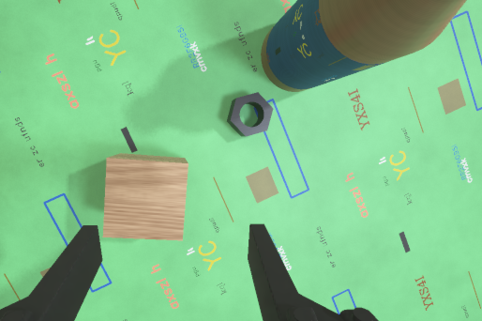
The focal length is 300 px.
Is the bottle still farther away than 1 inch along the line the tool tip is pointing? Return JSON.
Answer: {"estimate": true}
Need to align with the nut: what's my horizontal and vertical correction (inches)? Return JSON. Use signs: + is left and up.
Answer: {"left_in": -2.5, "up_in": 1.2}
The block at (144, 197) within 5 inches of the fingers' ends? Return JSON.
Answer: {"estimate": true}
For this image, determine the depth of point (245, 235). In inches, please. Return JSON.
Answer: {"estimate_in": 10.6}
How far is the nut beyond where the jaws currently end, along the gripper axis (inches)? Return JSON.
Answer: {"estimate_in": 5.6}
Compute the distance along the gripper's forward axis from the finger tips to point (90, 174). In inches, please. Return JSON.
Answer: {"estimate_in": 5.1}
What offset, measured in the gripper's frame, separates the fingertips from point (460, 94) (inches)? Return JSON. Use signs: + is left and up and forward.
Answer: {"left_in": -10.0, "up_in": 1.6, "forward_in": 6.9}
